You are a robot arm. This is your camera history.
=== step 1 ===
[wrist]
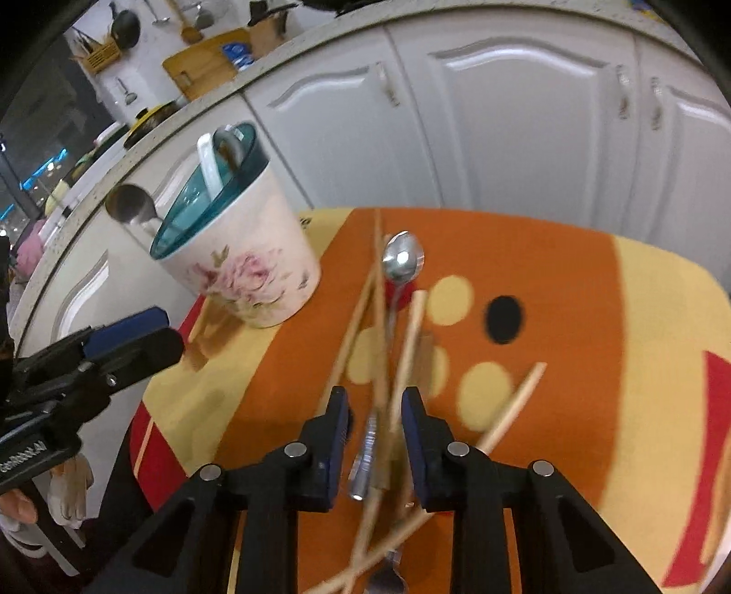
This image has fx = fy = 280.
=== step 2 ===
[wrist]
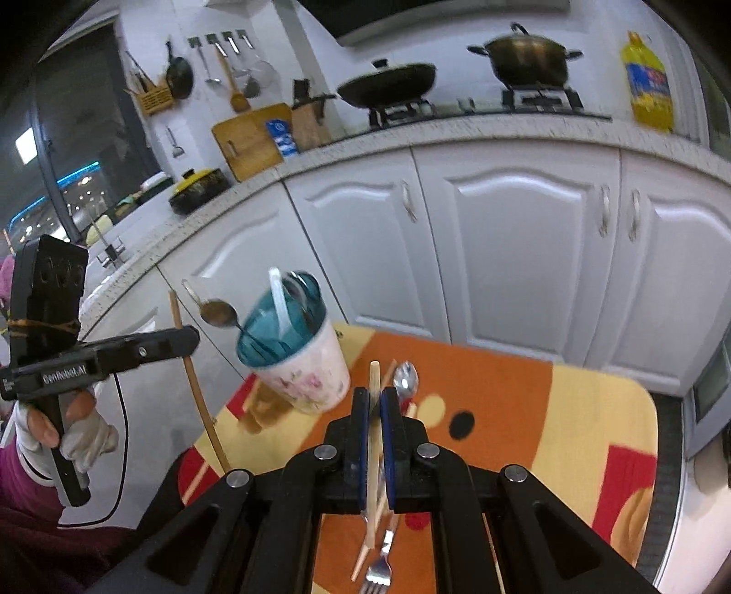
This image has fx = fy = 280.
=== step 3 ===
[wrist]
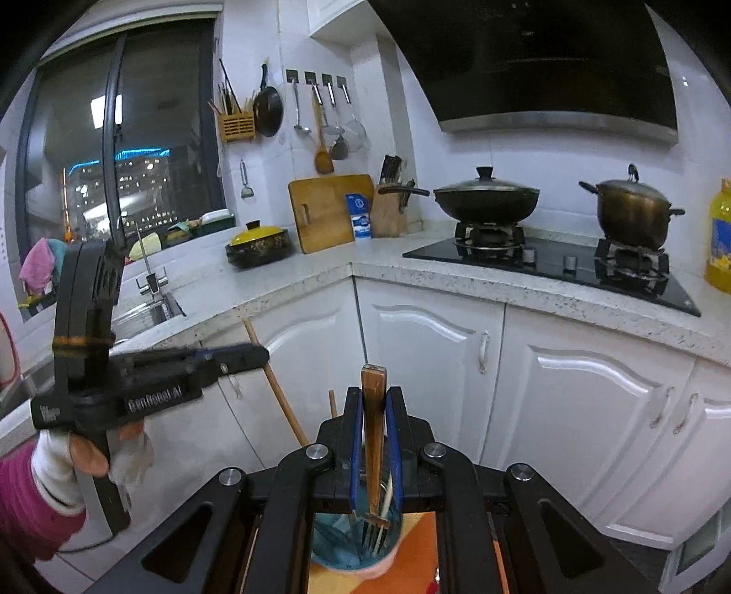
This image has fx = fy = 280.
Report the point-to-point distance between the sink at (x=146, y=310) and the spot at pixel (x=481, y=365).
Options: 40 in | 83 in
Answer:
40 in
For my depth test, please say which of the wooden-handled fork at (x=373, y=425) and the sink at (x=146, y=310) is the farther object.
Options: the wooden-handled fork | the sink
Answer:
the sink
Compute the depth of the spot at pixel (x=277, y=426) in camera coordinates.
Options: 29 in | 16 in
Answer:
29 in
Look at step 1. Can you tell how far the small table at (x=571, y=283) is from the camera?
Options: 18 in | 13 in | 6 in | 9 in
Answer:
6 in
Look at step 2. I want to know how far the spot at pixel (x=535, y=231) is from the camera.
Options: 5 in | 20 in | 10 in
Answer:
20 in
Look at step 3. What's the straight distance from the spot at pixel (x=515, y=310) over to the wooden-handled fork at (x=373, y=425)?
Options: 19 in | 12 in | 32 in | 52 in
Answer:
19 in
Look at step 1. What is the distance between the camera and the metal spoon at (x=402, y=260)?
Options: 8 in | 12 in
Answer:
8 in
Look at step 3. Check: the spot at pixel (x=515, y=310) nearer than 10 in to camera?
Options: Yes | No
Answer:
No
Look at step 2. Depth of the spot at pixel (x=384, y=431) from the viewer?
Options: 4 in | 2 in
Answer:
4 in
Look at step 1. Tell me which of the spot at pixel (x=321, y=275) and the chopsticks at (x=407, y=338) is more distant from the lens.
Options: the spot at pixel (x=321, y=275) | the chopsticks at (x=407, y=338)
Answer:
the spot at pixel (x=321, y=275)
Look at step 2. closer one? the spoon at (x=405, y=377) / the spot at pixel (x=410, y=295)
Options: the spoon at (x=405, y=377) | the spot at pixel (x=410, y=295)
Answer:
the spoon at (x=405, y=377)
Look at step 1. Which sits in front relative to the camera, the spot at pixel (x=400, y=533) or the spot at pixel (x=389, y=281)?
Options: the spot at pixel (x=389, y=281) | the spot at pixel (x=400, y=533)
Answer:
the spot at pixel (x=400, y=533)
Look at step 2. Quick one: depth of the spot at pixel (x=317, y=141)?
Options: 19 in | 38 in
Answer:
38 in
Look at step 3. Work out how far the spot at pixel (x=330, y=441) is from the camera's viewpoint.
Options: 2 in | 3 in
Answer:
3 in
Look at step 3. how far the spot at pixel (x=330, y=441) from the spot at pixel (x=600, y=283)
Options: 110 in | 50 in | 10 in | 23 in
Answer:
23 in
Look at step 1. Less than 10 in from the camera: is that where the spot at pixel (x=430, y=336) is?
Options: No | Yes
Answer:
Yes
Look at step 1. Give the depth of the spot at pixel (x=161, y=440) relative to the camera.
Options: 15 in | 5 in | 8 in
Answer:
8 in
